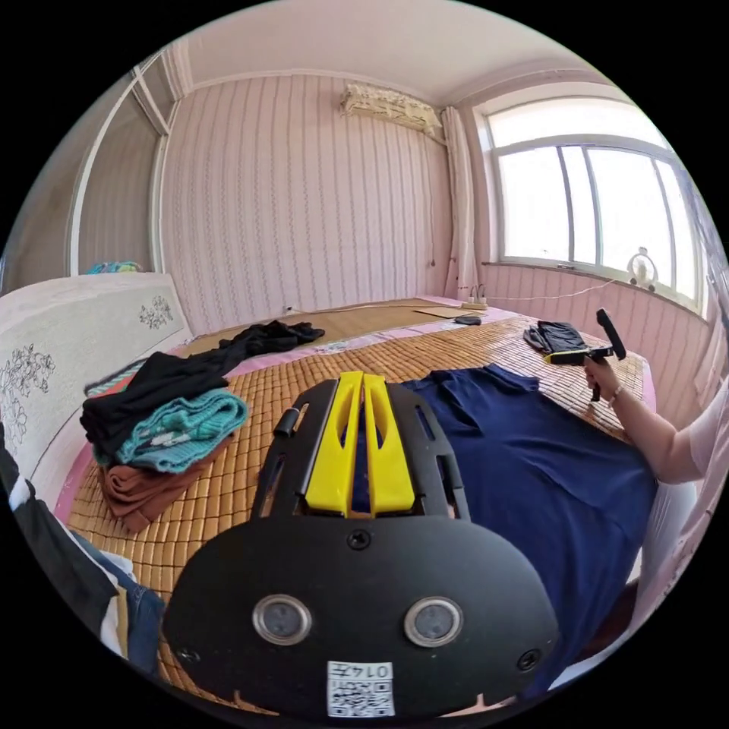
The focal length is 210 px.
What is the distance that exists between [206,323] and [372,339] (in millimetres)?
1605

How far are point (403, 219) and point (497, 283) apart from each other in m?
1.312

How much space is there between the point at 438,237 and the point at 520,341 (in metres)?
2.063

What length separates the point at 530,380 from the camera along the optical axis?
0.534 m

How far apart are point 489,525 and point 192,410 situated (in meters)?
0.514

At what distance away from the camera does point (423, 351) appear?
0.822 metres

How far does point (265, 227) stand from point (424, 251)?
69.35 inches

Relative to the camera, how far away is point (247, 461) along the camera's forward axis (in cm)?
36.1

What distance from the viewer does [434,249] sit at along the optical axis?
2299mm

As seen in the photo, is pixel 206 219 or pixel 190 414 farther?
pixel 206 219

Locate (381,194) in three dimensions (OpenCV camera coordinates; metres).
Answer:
(0.159, -1.882, 1.799)

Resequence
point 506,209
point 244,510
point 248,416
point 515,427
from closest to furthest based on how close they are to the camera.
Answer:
point 244,510 < point 515,427 < point 248,416 < point 506,209

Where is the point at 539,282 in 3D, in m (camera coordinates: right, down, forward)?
(1.769, -0.920, 1.639)

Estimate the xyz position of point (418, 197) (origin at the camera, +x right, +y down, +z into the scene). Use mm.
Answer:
(612, -2044, 1964)

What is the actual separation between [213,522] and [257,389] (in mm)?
443

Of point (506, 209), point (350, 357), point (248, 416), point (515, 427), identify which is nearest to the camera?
point (515, 427)

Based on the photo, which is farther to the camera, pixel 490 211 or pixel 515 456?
pixel 490 211

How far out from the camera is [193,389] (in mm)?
326

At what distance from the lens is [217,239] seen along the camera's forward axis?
1.356m

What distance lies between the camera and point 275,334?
1.019 m

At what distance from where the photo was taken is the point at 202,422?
0.315 metres

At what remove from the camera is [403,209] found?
1958mm
